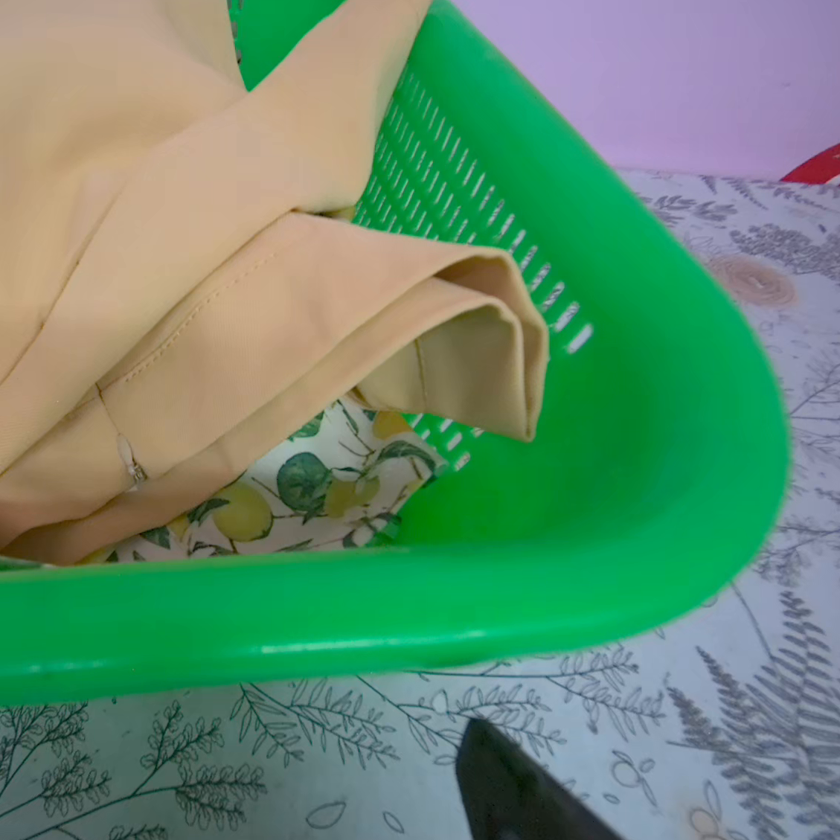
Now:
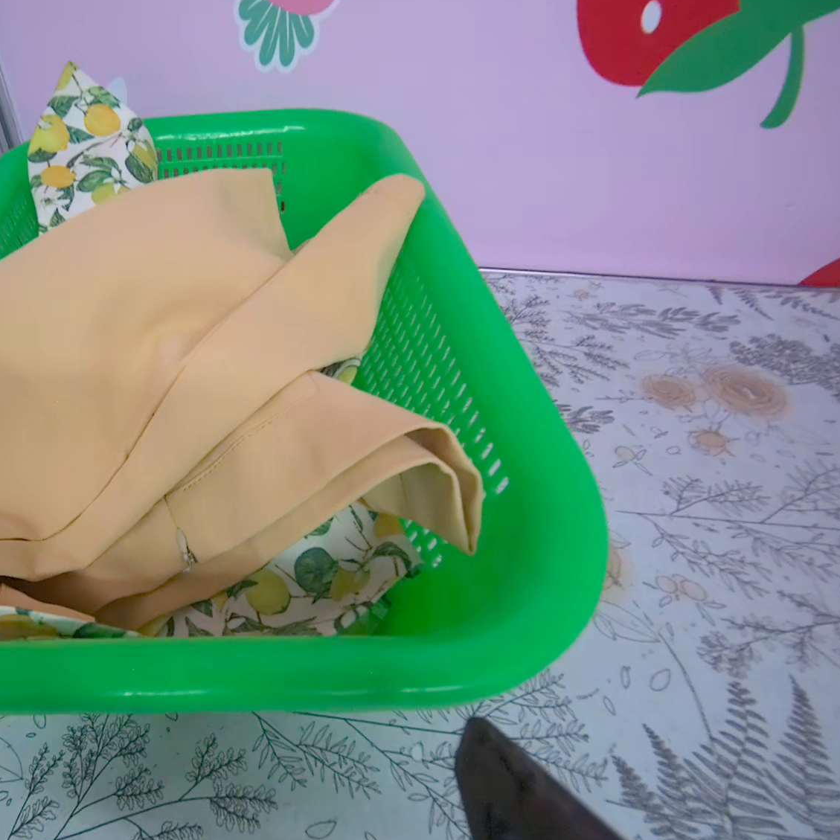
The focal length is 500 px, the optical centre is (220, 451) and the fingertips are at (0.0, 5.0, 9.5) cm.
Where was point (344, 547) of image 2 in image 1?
[338, 452]
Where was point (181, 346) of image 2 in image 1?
[114, 180]
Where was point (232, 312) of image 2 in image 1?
[183, 131]
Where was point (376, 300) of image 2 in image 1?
[374, 130]
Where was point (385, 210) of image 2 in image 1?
[390, 10]
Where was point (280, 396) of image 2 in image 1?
[260, 239]
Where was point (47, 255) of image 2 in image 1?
out of view
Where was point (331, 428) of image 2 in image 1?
[336, 274]
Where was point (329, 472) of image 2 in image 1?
[337, 332]
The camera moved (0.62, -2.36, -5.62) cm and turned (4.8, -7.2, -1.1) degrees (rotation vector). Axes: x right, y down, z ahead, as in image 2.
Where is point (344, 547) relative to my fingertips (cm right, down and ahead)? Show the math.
Same point in image 1: (338, 452)
Lens distortion: small
Without the rotation = (338, 452) rotated by (-4.8, 7.2, 1.1) degrees = (407, 498)
Disparity in x = 407 - 344 = 63 px
Pixels from centre = 407 - 220 = 187 px
Depth = (focal length × move right - pixels from centre × move ahead) / disparity = (500 × 0.62 - 187 × (-5.62)) / 63 = (310 - (-1050.94)) / 63 = 1360.94 / 63 = 21.6 cm
Right of the camera ≈ 5.4 cm
Down from the camera ≈ 3.9 cm
Offset = (right, down, depth) - fingertips = (5.4, 3.9, 21.6) - (0.0, 5.0, 9.5) = (5.4, -1.1, 12.1) cm
If I closed now, would that point be between the fingertips? no
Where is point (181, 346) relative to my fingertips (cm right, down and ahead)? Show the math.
Same point in image 1: (114, 180)
Lens distortion: small
Without the rotation = (114, 180) rotated by (-4.8, 7.2, 1.1) degrees = (186, 235)
Disparity in y = 235 - 346 = -111 px
Pixels from centre = 235 - 451 = -216 px
Depth = (focal length × move down - pixels from centre × move ahead) / disparity = (500 × (-2.36) - (-216) × (-5.62)) / (-111) = (-1180 - 1213.92) / (-111) = -2393.92 / (-111) = 21.6 cm
Right of the camera ≈ -1.6 cm
Down from the camera ≈ -4.3 cm
Offset = (right, down, depth) - fingertips = (-1.6, -4.3, 21.6) - (0.0, 5.0, 9.5) = (-1.6, -9.3, 12.1) cm
If I closed now, would that point be between the fingertips? no
